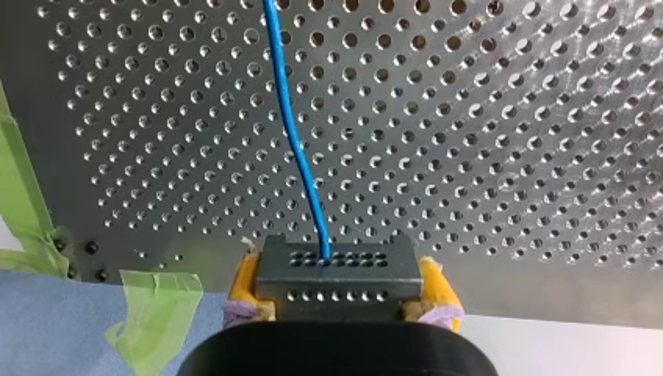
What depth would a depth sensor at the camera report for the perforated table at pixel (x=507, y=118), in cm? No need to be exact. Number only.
29
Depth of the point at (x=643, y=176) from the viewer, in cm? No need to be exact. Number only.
30
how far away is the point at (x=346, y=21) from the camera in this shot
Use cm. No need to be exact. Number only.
27
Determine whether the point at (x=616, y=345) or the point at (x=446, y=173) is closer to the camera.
point at (x=446, y=173)
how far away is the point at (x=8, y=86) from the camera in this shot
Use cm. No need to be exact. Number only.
32
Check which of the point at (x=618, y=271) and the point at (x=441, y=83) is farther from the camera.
point at (x=618, y=271)
